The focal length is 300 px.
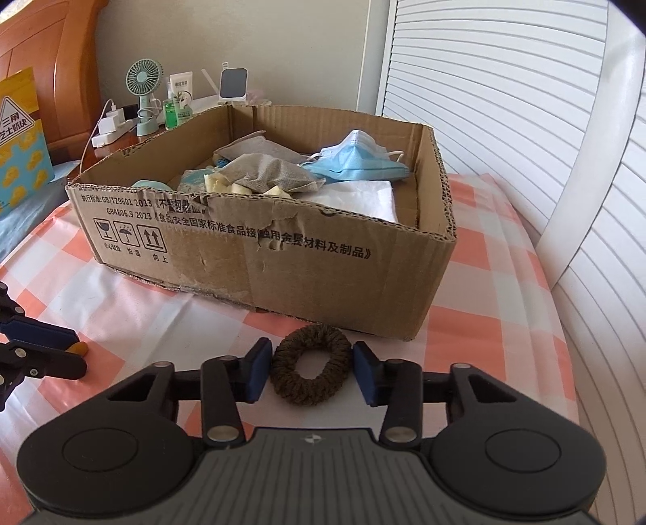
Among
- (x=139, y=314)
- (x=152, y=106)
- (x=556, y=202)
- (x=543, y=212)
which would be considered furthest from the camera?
(x=152, y=106)

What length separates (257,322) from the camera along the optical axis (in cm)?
18.5

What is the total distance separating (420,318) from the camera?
15.5 centimetres

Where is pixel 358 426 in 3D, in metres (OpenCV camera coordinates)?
(0.022, 0.075, 0.139)

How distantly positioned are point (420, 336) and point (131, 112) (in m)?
0.939

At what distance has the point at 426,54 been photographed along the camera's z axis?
20.04 inches

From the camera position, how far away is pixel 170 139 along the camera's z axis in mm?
259

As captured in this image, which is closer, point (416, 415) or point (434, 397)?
point (416, 415)

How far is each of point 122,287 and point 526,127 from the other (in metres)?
0.497

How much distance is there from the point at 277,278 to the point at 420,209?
14.6 cm

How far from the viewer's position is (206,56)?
2.259 feet

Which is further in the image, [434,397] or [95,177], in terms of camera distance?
[95,177]

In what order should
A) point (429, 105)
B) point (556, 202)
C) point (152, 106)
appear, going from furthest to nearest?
point (152, 106), point (429, 105), point (556, 202)

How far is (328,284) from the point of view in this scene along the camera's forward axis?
0.155 m

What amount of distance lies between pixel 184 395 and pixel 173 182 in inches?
9.99

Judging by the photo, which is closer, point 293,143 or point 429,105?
point 293,143

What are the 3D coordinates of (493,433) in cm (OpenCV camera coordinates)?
(3.9, 3.3, 5.0)

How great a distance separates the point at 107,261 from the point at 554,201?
477 millimetres

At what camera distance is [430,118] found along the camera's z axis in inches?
21.86

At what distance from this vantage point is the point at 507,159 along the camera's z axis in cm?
35.3

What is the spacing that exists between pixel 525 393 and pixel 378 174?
21.8 cm

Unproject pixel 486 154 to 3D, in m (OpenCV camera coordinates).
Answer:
(0.278, -0.200, 0.400)

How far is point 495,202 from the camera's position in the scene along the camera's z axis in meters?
0.328
